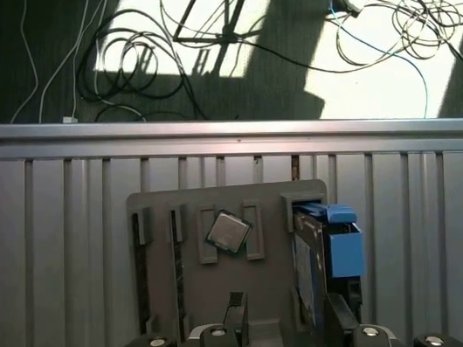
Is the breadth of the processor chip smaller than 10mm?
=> No.
